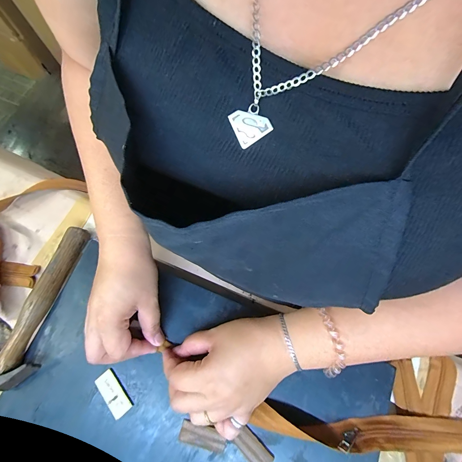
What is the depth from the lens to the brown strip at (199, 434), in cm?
27.7
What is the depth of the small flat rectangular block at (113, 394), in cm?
29.4
